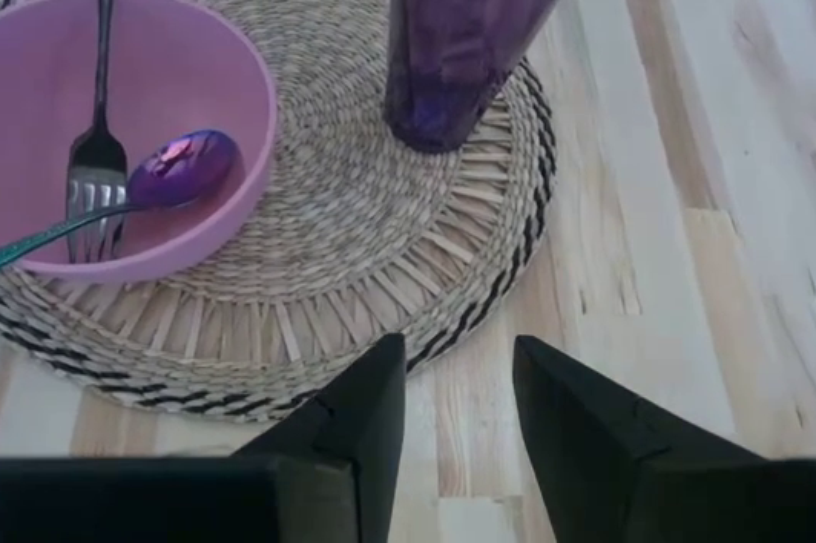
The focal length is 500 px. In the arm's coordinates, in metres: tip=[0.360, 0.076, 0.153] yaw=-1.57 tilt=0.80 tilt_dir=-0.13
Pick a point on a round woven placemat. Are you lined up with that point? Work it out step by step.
Round woven placemat: pixel (322, 283)
Going straight down, the gripper lands at: (393, 439)
Error right in the picture ~ -0.042 m
Error up in the picture ~ 0.083 m
Picture right, in the arm's axes = (cos(yaw), sin(yaw)) = (cos(-1.57), sin(-1.57)) = (0.001, -1.000)
Picture up, in the arm's axes = (-sin(yaw), cos(yaw)) = (1.000, 0.001)
Move = error right * picture right + error up * picture up = -0.042 * (0.001, -1.000) + 0.083 * (1.000, 0.001) = (0.083, 0.042) m
Goal = tip + move = (0.360, 0.076) + (0.083, 0.042) = (0.443, 0.118) m
Length of the move = sqrt(0.083**2 + 0.042**2) = 0.093 m
Lined up (within 0.02 m)? 0.093 >= 0.02, so no
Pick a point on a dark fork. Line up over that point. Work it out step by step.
Dark fork: pixel (98, 163)
Going straight down, the gripper lands at: (393, 439)
Error right in the picture ~ -0.155 m
Error up in the picture ~ 0.123 m
Picture right, in the arm's axes = (cos(yaw), sin(yaw)) = (cos(-1.57), sin(-1.57)) = (0.001, -1.000)
Picture up, in the arm's axes = (-sin(yaw), cos(yaw)) = (1.000, 0.001)
Move = error right * picture right + error up * picture up = -0.155 * (0.001, -1.000) + 0.123 * (1.000, 0.001) = (0.123, 0.155) m
Goal = tip + move = (0.360, 0.076) + (0.123, 0.155) = (0.483, 0.231) m
Length of the move = sqrt(0.123**2 + 0.155**2) = 0.198 m
Lined up before moving (within 0.02 m)? 0.198 >= 0.02, so no
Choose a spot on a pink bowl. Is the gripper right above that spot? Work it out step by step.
Pink bowl: pixel (77, 114)
Going straight down, the gripper lands at: (393, 439)
Error right in the picture ~ -0.175 m
Error up in the picture ~ 0.154 m
Picture right, in the arm's axes = (cos(yaw), sin(yaw)) = (cos(-1.57), sin(-1.57)) = (0.001, -1.000)
Picture up, in the arm's axes = (-sin(yaw), cos(yaw)) = (1.000, 0.001)
Move = error right * picture right + error up * picture up = -0.175 * (0.001, -1.000) + 0.154 * (1.000, 0.001) = (0.154, 0.175) m
Goal = tip + move = (0.360, 0.076) + (0.154, 0.175) = (0.514, 0.251) m
Length of the move = sqrt(0.154**2 + 0.175**2) = 0.233 m
Lined up (within 0.02 m)? 0.233 >= 0.02, so no
